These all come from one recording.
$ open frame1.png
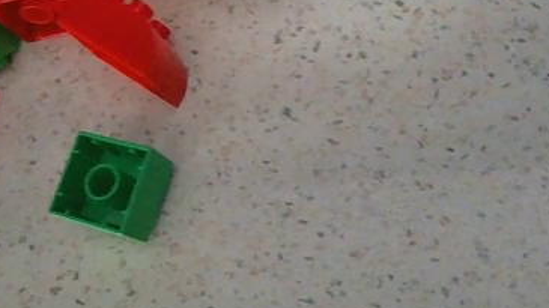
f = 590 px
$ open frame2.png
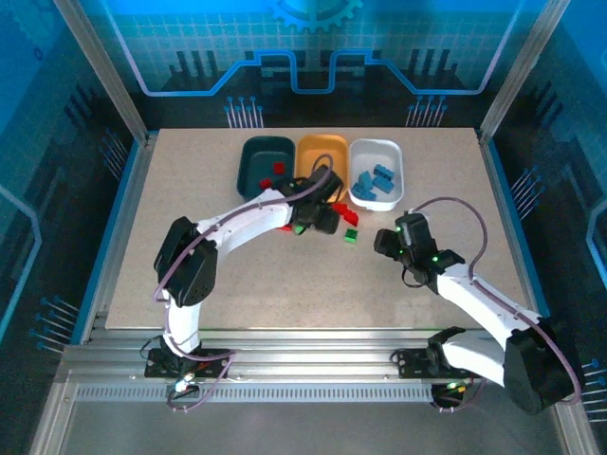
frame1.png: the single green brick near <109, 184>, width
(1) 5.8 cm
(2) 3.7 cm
2
